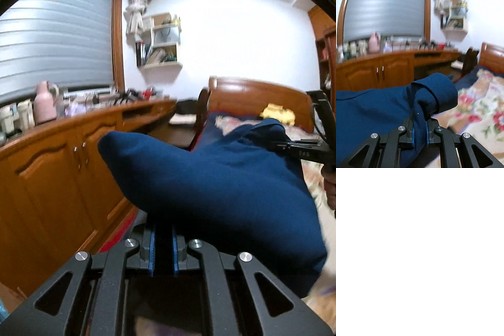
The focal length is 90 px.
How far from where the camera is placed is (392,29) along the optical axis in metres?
1.11

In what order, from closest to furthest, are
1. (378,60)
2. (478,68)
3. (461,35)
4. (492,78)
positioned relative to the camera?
(378,60) → (492,78) → (478,68) → (461,35)

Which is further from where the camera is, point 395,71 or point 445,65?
point 445,65

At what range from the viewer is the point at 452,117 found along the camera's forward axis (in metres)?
0.38

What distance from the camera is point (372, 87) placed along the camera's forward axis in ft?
2.51

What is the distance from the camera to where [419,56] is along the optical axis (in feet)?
3.51

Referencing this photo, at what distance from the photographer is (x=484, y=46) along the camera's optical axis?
115.2 centimetres

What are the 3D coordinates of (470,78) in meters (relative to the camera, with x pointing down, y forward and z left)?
(-0.071, 0.912, -0.580)

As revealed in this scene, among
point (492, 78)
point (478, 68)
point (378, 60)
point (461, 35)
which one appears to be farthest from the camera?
point (461, 35)

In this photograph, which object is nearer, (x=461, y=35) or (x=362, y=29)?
(x=362, y=29)

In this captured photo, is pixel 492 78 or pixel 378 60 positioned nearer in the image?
pixel 378 60

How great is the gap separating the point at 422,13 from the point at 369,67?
1.38 metres

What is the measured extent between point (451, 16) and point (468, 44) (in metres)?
0.63

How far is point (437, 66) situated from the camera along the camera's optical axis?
1359mm

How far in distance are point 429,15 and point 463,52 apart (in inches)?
38.87

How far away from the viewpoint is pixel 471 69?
117.9 centimetres

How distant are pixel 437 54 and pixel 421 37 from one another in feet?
1.70

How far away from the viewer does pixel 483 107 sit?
43.3 centimetres

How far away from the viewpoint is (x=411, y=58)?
3.149 ft

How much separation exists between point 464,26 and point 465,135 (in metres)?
1.81

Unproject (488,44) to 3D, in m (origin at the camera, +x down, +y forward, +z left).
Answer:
(-0.705, 1.090, -1.166)

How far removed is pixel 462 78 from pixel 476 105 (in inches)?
20.05

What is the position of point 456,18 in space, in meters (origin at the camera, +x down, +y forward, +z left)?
(-1.231, 1.218, -0.667)
